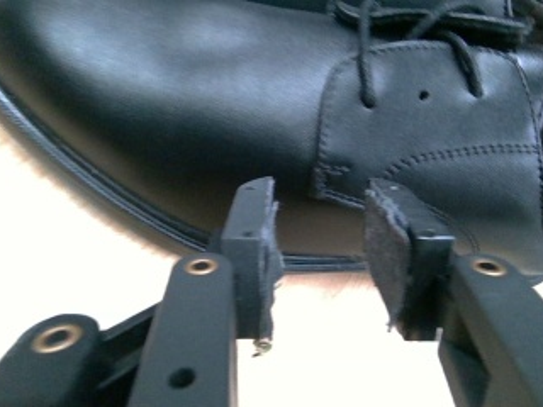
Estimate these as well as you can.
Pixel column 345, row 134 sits 12.1 cm from the camera.
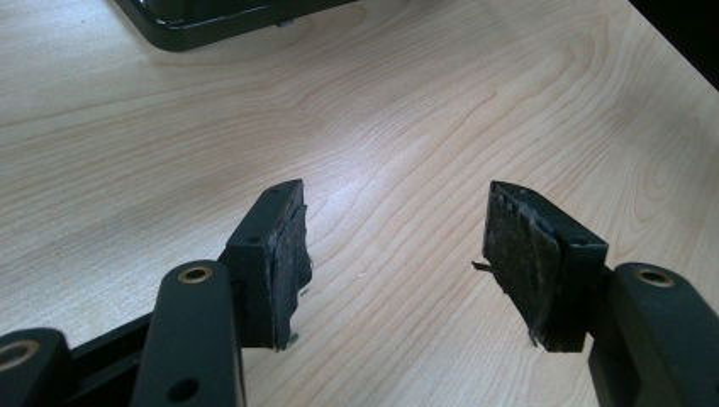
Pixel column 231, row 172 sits 15.4 cm from the camera.
